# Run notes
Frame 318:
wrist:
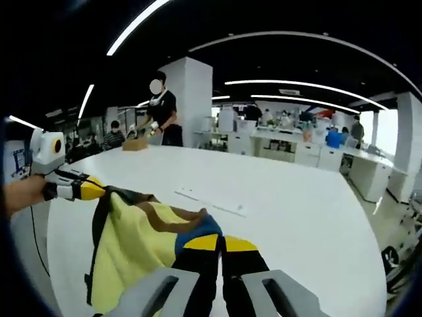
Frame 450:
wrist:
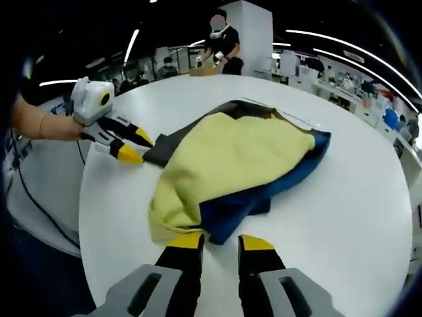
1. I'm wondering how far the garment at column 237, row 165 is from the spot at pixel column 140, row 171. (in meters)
0.16
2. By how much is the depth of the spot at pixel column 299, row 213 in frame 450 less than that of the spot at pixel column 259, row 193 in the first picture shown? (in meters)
0.34
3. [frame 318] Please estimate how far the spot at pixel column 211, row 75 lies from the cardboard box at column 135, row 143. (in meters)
3.10
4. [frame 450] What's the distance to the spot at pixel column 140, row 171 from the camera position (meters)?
0.22
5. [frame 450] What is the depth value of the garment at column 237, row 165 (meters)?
0.16
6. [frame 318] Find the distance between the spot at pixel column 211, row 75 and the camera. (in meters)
3.16
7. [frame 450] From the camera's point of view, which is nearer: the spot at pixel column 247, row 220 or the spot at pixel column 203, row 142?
spot at pixel column 247, row 220
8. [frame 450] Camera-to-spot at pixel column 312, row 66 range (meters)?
2.60
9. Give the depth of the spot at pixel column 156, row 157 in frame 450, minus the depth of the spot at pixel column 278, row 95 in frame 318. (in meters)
-4.56
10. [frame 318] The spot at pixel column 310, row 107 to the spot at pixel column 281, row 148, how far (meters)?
2.30
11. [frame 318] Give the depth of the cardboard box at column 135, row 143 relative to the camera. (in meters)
1.18
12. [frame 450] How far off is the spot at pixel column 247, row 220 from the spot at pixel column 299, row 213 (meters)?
0.07
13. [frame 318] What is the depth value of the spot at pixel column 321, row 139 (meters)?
1.70
